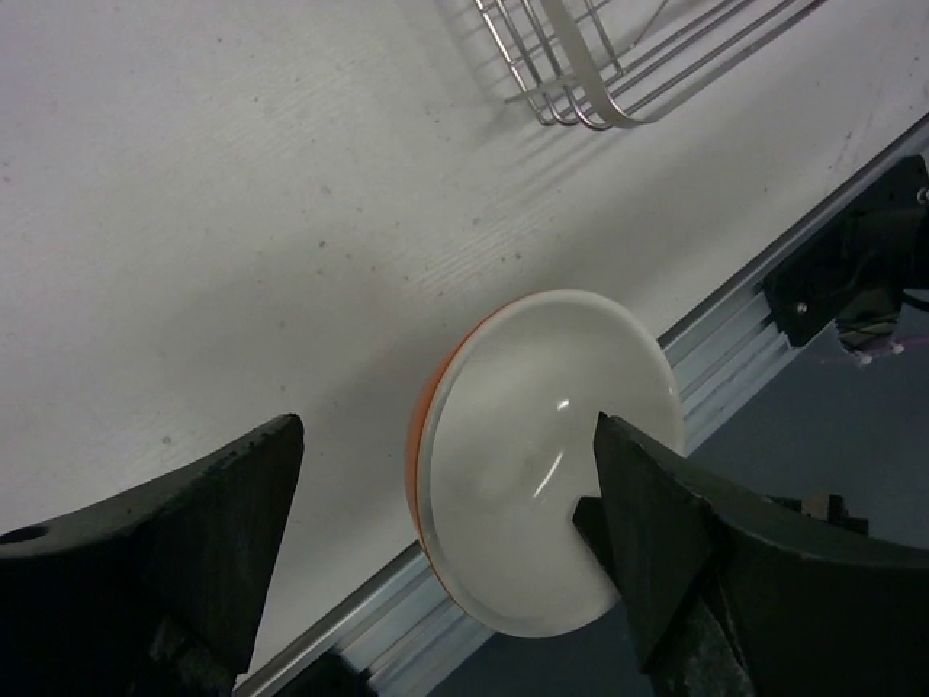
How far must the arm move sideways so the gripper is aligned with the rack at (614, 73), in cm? 10.2 centimeters to the right.
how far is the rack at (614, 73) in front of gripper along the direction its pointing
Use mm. 300 millimeters.
